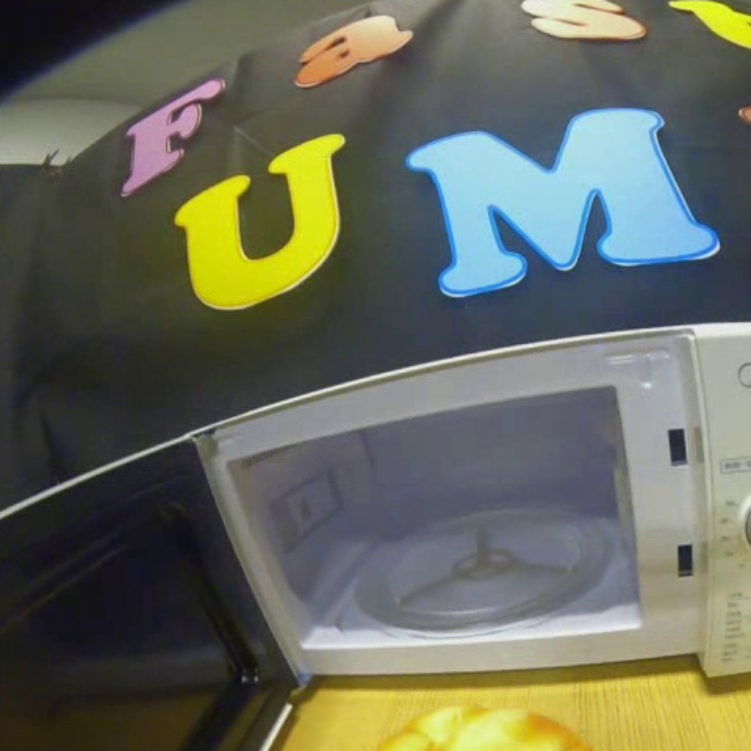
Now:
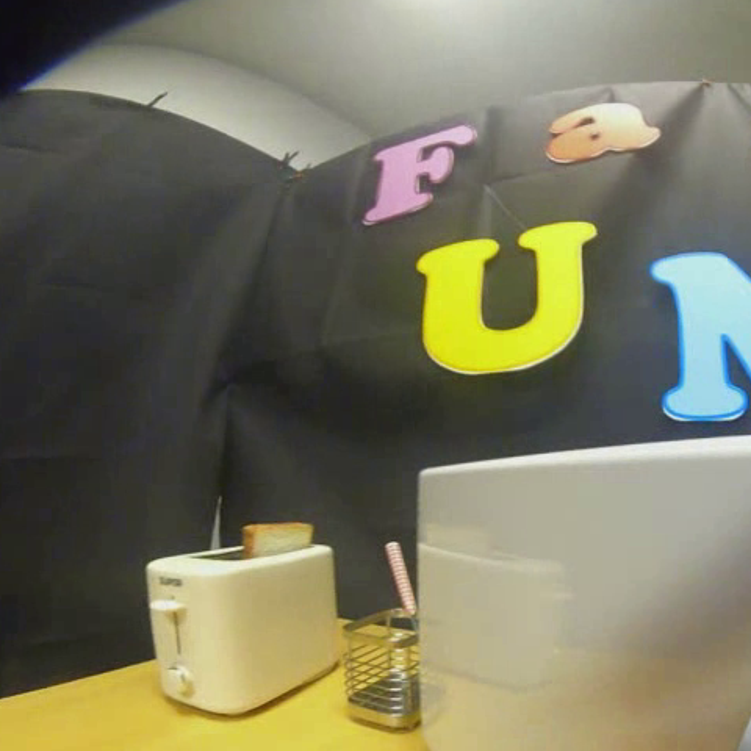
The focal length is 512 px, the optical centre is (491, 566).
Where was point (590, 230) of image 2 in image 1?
[338, 140]
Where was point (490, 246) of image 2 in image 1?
[242, 182]
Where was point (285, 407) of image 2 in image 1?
[90, 392]
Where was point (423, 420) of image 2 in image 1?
[215, 362]
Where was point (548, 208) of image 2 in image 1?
[297, 132]
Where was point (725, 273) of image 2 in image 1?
[485, 147]
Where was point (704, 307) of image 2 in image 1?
[466, 182]
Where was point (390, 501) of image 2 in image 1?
hidden
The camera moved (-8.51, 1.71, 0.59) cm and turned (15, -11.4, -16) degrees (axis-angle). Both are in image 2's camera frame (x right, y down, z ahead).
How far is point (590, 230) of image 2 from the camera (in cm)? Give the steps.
Same point in image 1: (338, 140)
Lens distortion: too large to triangulate
Depth by eye ≈ 62.1 cm
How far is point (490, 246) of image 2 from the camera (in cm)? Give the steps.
Same point in image 1: (242, 182)
Lens distortion: too large to triangulate
Depth by eye ≈ 69.6 cm
